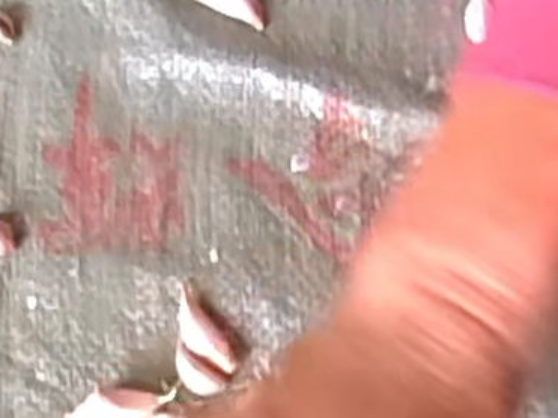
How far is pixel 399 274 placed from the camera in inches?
10.64

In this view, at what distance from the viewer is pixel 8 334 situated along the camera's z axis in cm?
37.1

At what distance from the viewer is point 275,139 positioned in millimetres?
408

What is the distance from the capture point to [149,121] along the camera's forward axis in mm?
406

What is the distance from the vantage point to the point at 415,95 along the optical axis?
40.9 cm

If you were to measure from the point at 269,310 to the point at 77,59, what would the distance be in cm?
12.4

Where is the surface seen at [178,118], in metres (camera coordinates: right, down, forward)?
(-0.039, -0.035, 0.407)

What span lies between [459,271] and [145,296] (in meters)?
0.149

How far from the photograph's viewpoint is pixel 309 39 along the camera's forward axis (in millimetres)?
419

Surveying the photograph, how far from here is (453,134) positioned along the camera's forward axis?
0.914ft

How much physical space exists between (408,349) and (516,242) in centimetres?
3.7

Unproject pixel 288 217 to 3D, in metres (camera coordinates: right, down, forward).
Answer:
(0.003, 0.003, 0.396)

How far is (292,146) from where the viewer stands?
1.334 feet

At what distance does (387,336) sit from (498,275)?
3.1 centimetres

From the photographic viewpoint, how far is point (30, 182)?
394 mm

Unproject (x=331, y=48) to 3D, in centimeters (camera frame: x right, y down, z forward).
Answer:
(2.0, -6.2, 41.8)
